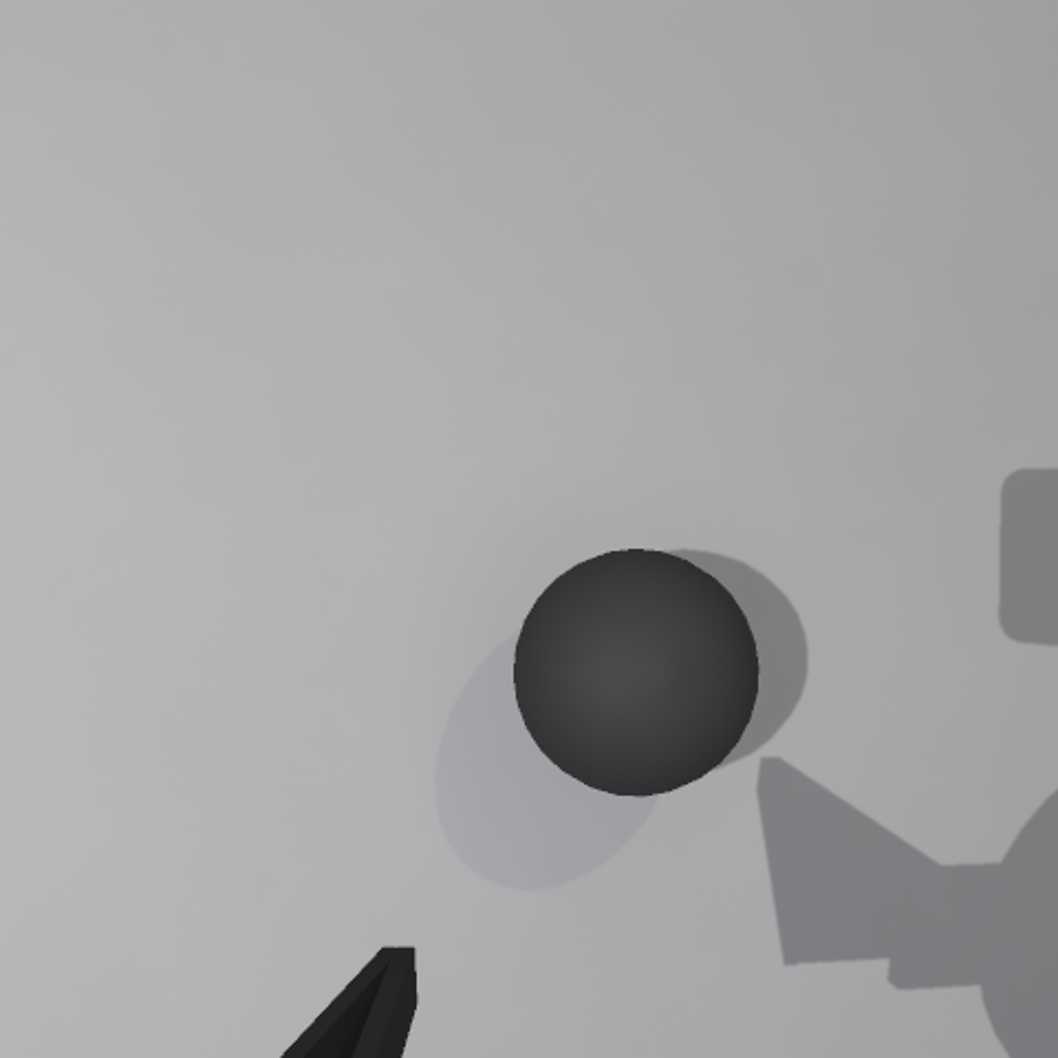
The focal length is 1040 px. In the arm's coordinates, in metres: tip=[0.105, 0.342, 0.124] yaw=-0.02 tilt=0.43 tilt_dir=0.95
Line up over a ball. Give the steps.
Ball: pixel (635, 673)
Spot straight below the gripper: (548, 796)
Error right in the image: about 0.008 m
Error up in the image: about 0.032 m
Image right, in the arm's axes = (cos(yaw), sin(yaw)) = (cos(-0.02), sin(-0.02)) = (1.000, -0.020)
Image up, in the arm's axes = (-sin(yaw), cos(yaw)) = (0.020, 1.000)
Move = error right * image right + error up * image up = 0.008 * (1.000, -0.020) + 0.032 * (0.020, 1.000) = (0.009, 0.032) m
Target = tip + move = (0.105, 0.342) + (0.009, 0.032) = (0.114, 0.374) m
Length of the move = sqrt(0.009^2 + 0.032^2) = 0.033 m
Lined up to begin with (within 0.02 m)? 0.033 >= 0.02, so no
